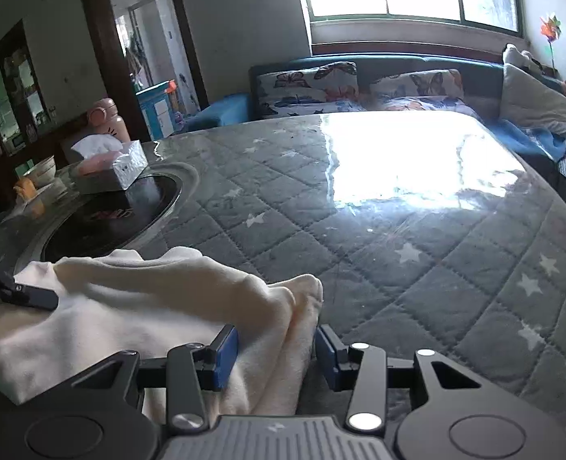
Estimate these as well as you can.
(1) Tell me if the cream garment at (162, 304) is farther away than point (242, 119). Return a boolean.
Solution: false
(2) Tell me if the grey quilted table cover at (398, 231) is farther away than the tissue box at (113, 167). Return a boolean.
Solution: false
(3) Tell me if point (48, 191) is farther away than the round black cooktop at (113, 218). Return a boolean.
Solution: true
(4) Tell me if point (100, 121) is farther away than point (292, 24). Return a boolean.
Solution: false
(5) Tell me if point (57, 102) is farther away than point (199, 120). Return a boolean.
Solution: true
